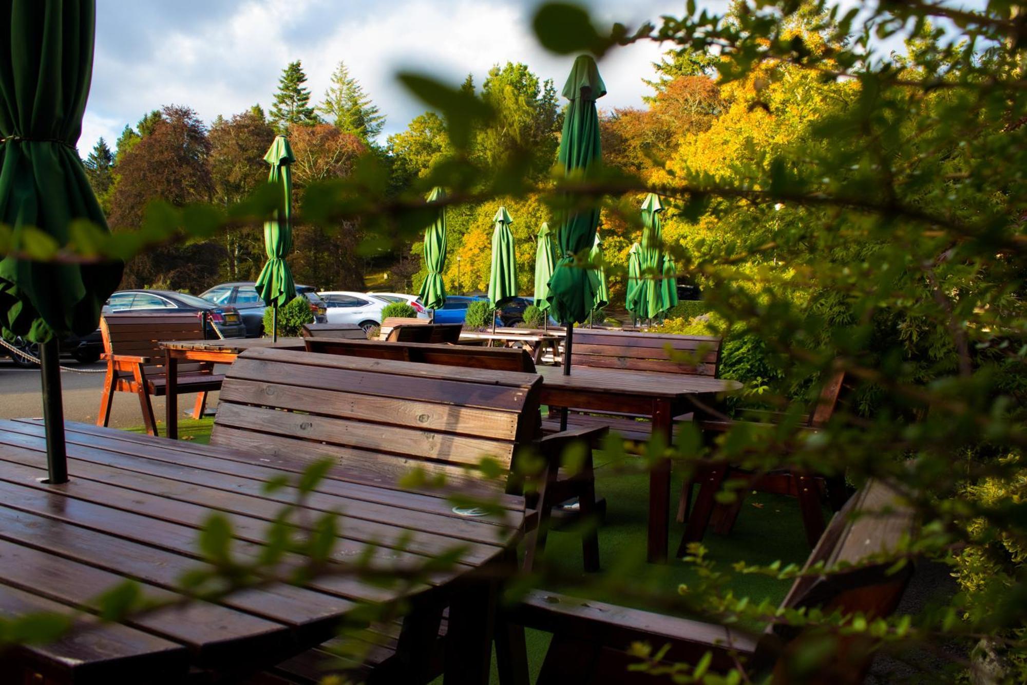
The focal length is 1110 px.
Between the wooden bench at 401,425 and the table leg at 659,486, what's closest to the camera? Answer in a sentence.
The wooden bench sits closer.

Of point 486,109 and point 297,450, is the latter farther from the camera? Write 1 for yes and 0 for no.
1

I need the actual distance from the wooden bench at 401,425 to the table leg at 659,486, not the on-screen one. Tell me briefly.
approx 1.6 m

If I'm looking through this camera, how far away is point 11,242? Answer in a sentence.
The depth is 2.0 m.

